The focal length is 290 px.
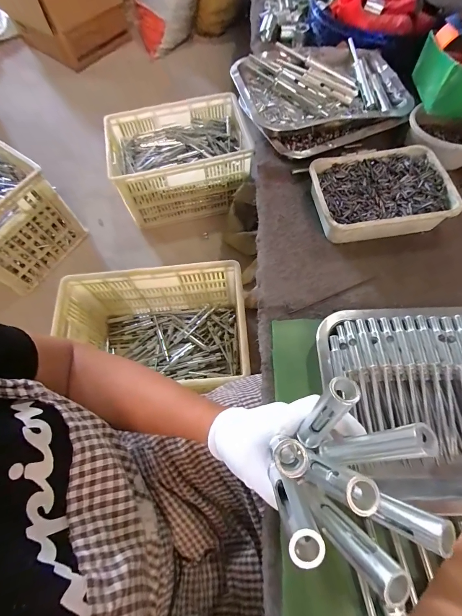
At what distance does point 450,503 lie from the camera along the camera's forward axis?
251 mm

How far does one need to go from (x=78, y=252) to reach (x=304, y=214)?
0.957 metres

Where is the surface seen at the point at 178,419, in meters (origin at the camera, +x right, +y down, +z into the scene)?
(-0.058, 0.122, 0.320)

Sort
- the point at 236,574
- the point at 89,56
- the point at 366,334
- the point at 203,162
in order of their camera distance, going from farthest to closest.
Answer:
1. the point at 89,56
2. the point at 203,162
3. the point at 236,574
4. the point at 366,334

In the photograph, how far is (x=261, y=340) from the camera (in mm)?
362

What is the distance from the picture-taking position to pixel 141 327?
0.942 metres

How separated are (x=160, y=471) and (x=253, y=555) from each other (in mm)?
168

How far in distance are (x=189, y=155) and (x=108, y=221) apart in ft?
1.488

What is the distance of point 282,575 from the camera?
0.266m

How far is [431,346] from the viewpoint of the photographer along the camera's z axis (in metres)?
0.299

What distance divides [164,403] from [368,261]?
32.1 cm

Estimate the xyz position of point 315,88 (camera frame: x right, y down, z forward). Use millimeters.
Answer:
(136, -353, 470)

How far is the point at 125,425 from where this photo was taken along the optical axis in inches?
13.21

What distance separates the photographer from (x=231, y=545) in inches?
16.59

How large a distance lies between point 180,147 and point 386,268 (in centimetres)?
91.7

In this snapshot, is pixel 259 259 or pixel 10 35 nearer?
pixel 259 259

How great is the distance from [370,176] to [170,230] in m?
0.806

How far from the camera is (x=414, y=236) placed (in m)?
0.412

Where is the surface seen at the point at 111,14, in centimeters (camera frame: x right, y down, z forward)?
(-46.5, -114.5, 114.1)

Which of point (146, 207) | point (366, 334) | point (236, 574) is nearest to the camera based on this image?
point (366, 334)

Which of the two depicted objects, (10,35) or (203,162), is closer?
(203,162)

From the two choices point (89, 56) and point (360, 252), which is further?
point (89, 56)

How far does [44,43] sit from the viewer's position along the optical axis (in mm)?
1330
